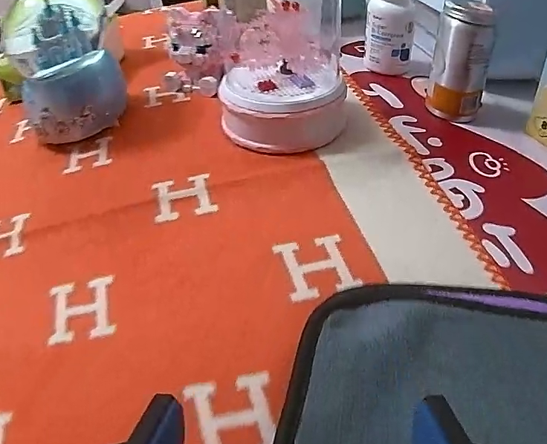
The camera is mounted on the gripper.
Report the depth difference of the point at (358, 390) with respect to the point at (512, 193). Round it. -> -13 centimetres
